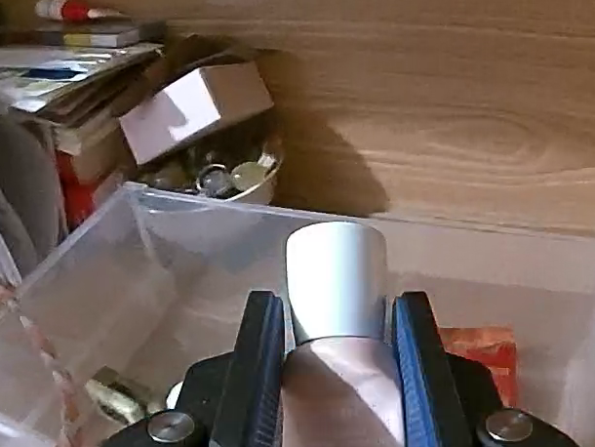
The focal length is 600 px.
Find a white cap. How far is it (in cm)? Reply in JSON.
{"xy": [333, 258], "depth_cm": 11.9}
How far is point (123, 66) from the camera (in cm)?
35.8
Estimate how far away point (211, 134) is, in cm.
38.8
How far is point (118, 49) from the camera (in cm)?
35.7
